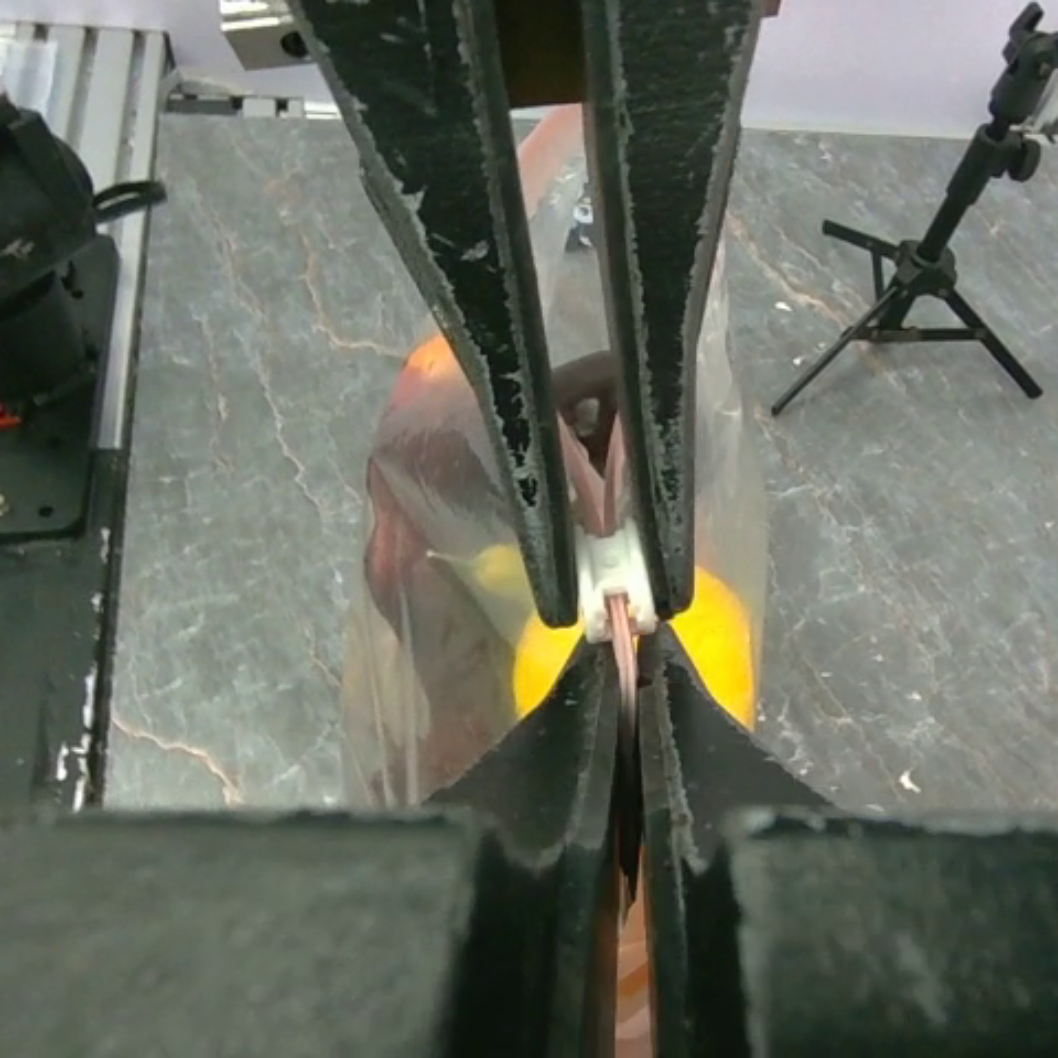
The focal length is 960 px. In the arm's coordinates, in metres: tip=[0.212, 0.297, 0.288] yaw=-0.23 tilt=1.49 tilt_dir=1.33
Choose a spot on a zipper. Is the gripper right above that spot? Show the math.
Zipper: at (620, 624)
Where the gripper would land: (631, 639)
Error right in the picture ≈ -0.006 m
Error up in the picture ≈ -0.011 m
Picture right, in the arm's axes = (cos(yaw), sin(yaw)) = (cos(-0.23), sin(-0.23)) = (0.974, -0.228)
Picture up, in the arm's axes = (-sin(yaw), cos(yaw)) = (0.228, 0.974)
Move = error right × picture right + error up × picture up = -0.006 × (0.974, -0.228) + (-0.011) × (0.228, 0.974) = (-0.008, -0.009) m
New position = tip + move = (0.212, 0.297) + (-0.008, -0.009) = (0.204, 0.288) m
Distance to move = √((-0.008)² + (-0.009)²) = 0.012 m
Lined up (within 0.02 m)? 0.012 < 0.02, so yes
